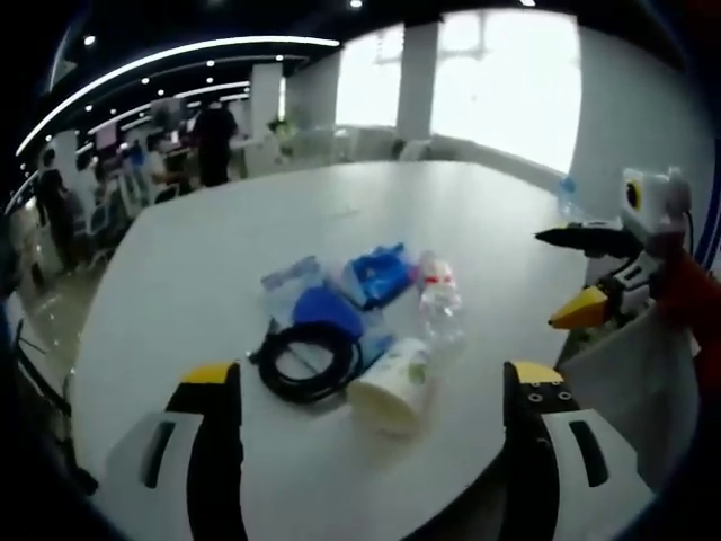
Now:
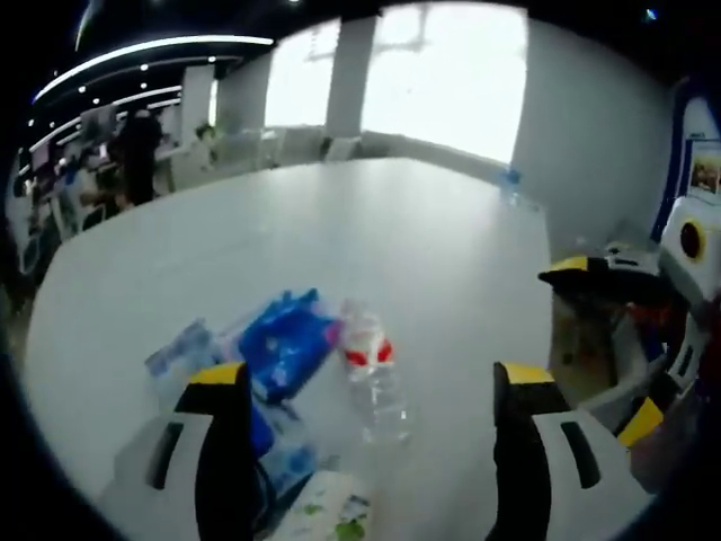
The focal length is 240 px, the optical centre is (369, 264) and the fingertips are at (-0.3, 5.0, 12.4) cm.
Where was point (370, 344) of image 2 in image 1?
[441, 273]
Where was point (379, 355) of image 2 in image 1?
[446, 279]
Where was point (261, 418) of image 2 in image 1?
[358, 318]
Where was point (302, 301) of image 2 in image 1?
[392, 250]
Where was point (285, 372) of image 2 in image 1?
[378, 291]
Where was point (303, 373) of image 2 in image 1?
[390, 295]
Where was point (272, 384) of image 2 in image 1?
[369, 295]
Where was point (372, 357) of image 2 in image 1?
[442, 279]
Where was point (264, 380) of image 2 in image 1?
[364, 291]
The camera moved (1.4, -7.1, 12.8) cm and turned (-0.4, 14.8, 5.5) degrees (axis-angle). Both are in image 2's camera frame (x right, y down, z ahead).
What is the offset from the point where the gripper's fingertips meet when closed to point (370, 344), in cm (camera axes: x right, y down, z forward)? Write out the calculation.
Match in image 1: (441, 273)
Lens distortion: small
Without the rotation = (441, 273) rotated by (0.4, -14.8, -5.5) degrees = (377, 267)
Parallax in y = 267 - 344 = -77 px
Pixels from centre = 267 - 264 = 3 px
Depth = (focal length · move down - pixels from centre · move ahead) / parallax = (240 · (-7.1) - 3 · 12.8) / (-77) = (-1704 - 38.4) / (-77) = -1742.4 / (-77) = 22.6 cm
Right of the camera ≈ 0.1 cm
Down from the camera ≈ 7.8 cm
Offset = (right, down, depth) - fingertips = (0.1, 7.8, 22.6) - (-0.3, 5.0, 12.4) = (0.4, 2.8, 10.2) cm
Between the fingers? no
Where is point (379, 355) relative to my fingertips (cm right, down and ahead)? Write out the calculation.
Match in image 1: (446, 279)
Lens distortion: small
Without the rotation = (446, 279) rotated by (0.4, -14.8, -5.5) degrees = (383, 272)
Parallax in y = 272 - 355 = -83 px
Pixels from centre = 272 - 264 = 8 px
Depth = (focal length · move down - pixels from centre · move ahead) / parallax = (240 · (-7.1) - 8 · 12.8) / (-83) = (-1704 - 102.4) / (-83) = -1806.4 / (-83) = 21.8 cm
Right of the camera ≈ 0.9 cm
Down from the camera ≈ 8.7 cm
Offset = (right, down, depth) - fingertips = (0.9, 8.7, 21.8) - (-0.3, 5.0, 12.4) = (1.2, 3.7, 9.4) cm
Between the fingers? no
